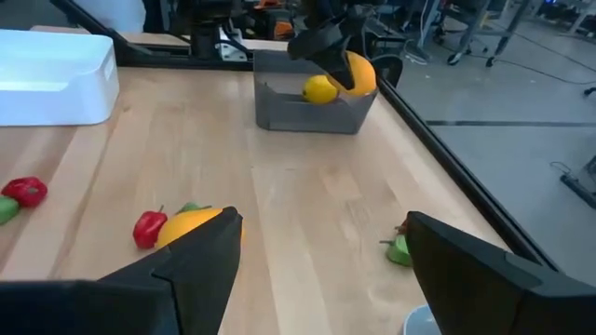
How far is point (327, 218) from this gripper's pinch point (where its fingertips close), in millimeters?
264

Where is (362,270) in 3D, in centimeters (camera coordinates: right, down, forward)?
(6.7, 10.8, 32.2)

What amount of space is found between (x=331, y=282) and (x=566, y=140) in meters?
3.084

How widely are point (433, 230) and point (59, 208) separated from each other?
0.379 metres

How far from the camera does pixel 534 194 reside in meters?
1.883

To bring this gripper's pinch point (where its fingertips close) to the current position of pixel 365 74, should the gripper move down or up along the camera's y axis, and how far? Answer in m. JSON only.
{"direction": "up", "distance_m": 0.149}

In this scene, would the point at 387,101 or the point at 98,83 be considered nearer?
the point at 98,83

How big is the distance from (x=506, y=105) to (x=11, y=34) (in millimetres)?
3395

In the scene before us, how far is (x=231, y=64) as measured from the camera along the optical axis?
62.2 centimetres

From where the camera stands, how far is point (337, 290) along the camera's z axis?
0.300 metres

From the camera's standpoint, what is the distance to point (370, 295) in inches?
11.89

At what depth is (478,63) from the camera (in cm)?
361.7

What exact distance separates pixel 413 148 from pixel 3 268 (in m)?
0.532

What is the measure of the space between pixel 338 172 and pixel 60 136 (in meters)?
0.386

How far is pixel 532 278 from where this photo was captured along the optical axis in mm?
63

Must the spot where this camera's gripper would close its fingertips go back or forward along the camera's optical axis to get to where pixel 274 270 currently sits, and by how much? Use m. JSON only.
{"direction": "forward", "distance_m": 0.197}

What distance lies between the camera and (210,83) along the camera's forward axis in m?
0.577

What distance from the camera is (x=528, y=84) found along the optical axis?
132.01 inches

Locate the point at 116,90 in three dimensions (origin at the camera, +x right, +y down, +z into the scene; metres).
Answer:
(-0.298, -0.128, 0.487)

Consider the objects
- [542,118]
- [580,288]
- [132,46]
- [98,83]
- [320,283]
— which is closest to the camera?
[580,288]

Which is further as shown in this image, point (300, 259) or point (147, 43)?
point (147, 43)

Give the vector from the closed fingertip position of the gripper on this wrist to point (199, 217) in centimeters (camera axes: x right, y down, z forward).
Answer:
(-10.2, 2.5, 16.7)

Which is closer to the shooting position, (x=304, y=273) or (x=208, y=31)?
(x=304, y=273)

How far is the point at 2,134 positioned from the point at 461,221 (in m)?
0.616

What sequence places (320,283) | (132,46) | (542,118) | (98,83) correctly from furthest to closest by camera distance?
1. (542,118)
2. (132,46)
3. (98,83)
4. (320,283)

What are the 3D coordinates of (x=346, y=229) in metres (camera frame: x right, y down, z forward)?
(0.056, 0.072, 0.361)

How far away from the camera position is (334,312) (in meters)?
0.284
